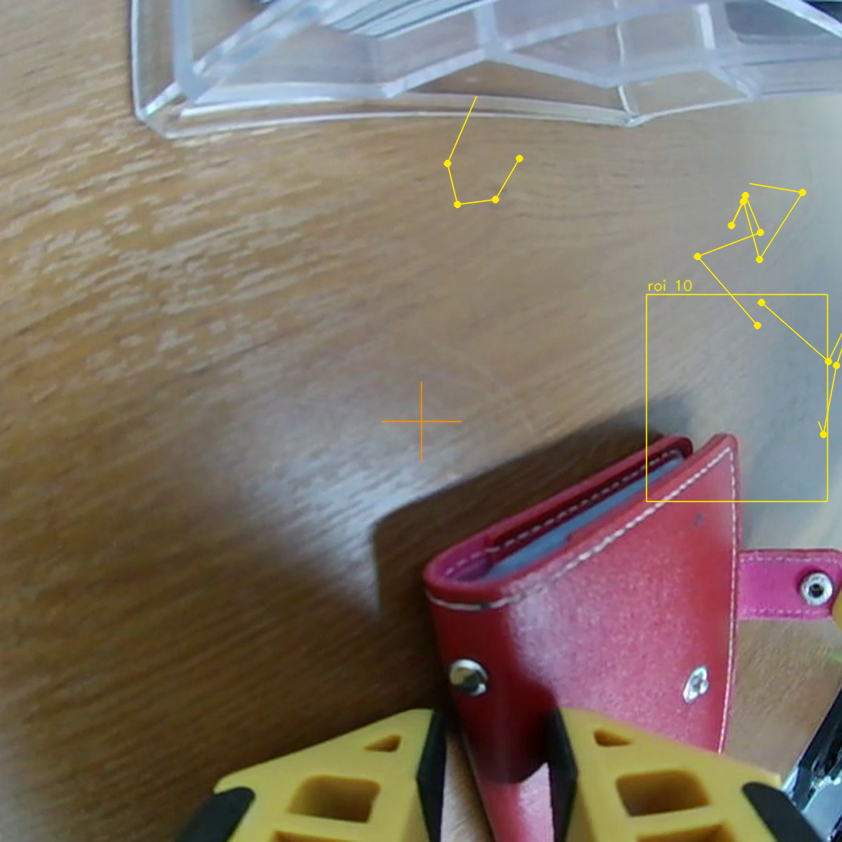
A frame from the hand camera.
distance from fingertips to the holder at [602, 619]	1 in.
